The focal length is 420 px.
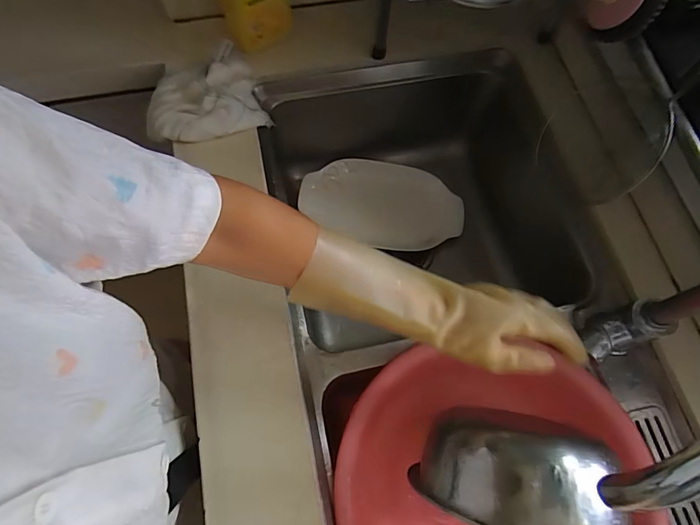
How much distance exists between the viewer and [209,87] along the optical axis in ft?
1.866

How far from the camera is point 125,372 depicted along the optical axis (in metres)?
0.331

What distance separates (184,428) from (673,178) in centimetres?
64.3

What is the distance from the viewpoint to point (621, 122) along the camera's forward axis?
20.36 inches

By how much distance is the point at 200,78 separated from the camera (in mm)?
574

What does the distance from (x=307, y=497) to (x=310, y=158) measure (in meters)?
0.543

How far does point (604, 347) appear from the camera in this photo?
0.458 metres

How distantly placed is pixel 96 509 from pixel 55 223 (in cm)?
18.6

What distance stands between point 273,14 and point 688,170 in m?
0.560

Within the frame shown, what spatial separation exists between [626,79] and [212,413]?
59.2 cm

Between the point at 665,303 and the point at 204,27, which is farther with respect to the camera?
the point at 204,27

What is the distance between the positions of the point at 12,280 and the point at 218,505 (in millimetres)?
312

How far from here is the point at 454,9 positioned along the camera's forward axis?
1.959ft

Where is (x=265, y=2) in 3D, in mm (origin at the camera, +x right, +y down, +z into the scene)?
(-113, -347, 563)

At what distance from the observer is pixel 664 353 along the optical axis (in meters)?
0.485

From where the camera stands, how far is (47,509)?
236mm

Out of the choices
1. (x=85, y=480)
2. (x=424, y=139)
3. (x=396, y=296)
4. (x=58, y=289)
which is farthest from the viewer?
(x=424, y=139)

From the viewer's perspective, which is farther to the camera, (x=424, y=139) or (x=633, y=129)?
(x=424, y=139)

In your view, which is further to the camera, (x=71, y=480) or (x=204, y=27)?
(x=204, y=27)

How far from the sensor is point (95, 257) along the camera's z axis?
259 mm

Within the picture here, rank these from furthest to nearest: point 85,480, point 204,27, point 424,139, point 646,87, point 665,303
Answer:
point 424,139 → point 204,27 → point 646,87 → point 665,303 → point 85,480

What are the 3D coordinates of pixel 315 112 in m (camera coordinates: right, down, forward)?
(-0.056, -0.244, 0.687)

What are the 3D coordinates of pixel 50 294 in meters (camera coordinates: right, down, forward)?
(-0.169, 0.018, 0.236)
